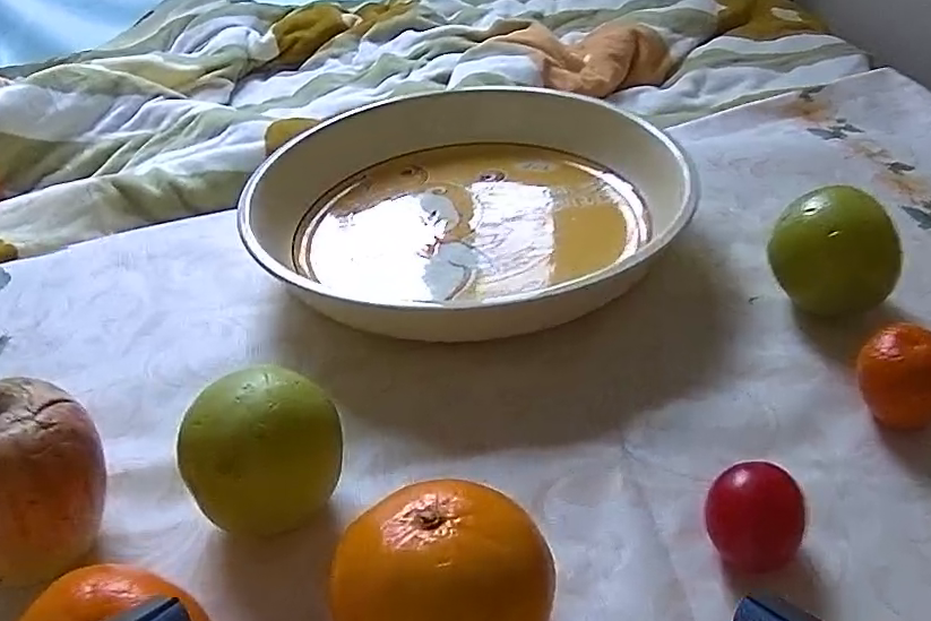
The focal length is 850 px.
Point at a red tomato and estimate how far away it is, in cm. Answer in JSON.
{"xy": [753, 500], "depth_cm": 22.5}
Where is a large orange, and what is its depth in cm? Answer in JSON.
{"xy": [446, 571], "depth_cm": 19.3}
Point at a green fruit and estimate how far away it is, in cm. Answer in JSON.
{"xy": [264, 433], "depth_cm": 23.5}
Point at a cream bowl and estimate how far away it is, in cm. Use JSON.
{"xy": [577, 128], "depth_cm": 40.3}
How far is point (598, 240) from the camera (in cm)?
35.3
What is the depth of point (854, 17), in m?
1.144
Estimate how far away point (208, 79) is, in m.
1.015
